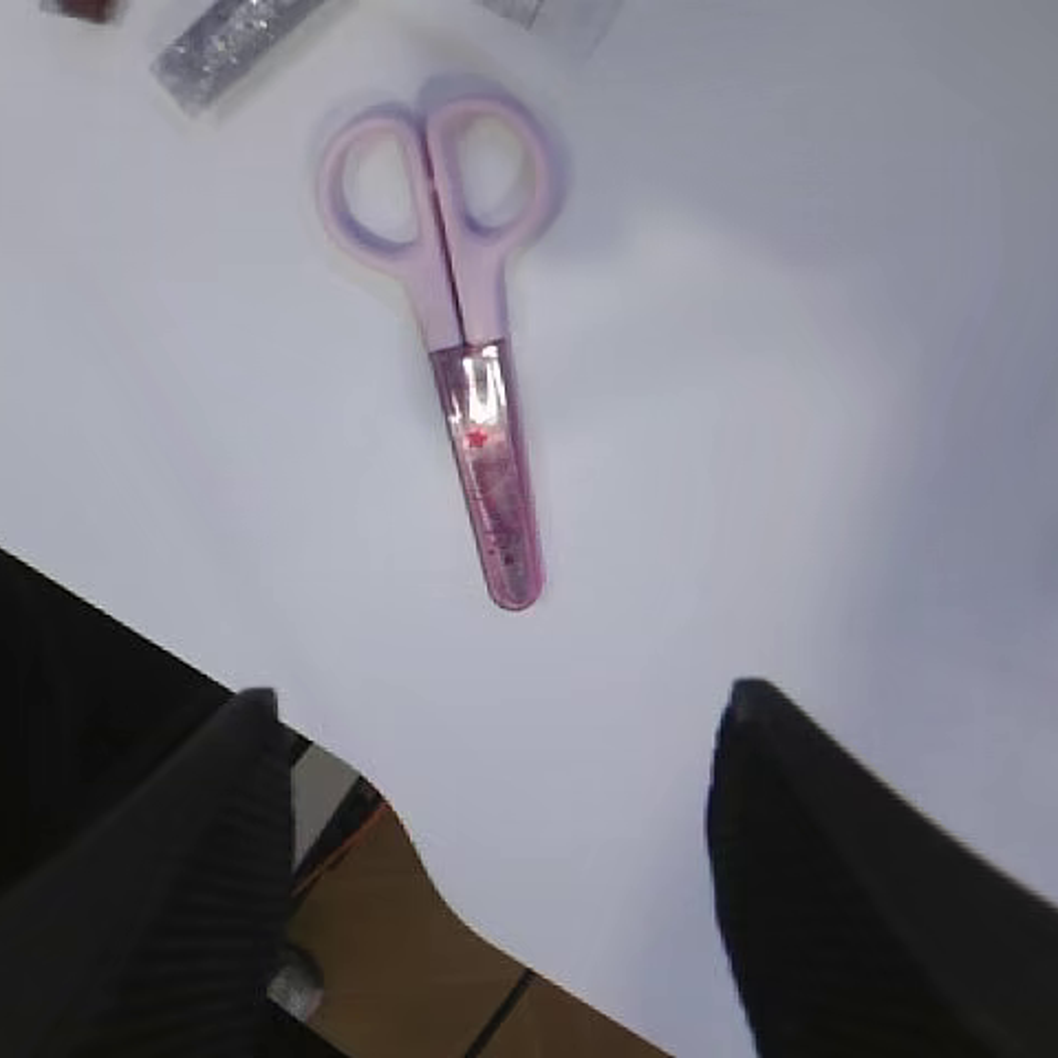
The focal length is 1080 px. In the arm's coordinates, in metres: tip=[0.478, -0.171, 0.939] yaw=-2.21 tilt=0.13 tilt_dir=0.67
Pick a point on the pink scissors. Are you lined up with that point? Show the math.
Pink scissors: at (457, 331)
Spot straight below the gripper: (559, 359)
Error right in the image: about -0.025 m
Error up in the image: about 0.007 m
Image right, in the arm's axes = (cos(yaw), sin(yaw)) = (cos(-2.21), sin(-2.21)) = (-0.597, -0.803)
Image up, in the arm's axes = (-sin(yaw), cos(yaw)) = (0.803, -0.597)
Move = error right * image right + error up * image up = -0.025 * (-0.597, -0.803) + 0.007 * (0.803, -0.597) = (0.021, 0.016) m
New position = tip + move = (0.478, -0.171) + (0.021, 0.016) = (0.499, -0.155) m
Distance to move = sqrt(0.021^2 + 0.016^2) = 0.026 m
Lined up (within 0.02 m)? 0.026 >= 0.02, so no
